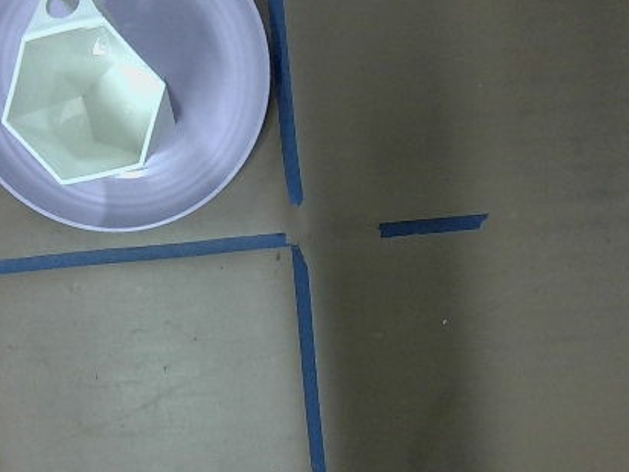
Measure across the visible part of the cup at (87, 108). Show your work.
True size ≈ 10.6 cm
Edges: (27, 30), (134, 169)
Size in the image = √((134 - 27)² + (169 - 30)²) = 175 px
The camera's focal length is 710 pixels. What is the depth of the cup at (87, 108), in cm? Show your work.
Depth = focal length · true size / size in the image = 710 · 10.6 / 175 = 43.0 cm
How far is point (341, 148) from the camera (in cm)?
47.3
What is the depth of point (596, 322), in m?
0.493
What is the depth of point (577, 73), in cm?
46.6
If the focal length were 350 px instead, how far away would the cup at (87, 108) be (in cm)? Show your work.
Depth = focal length · true size / size in the image = 350 · 10.6 / 175 = 21.2 cm
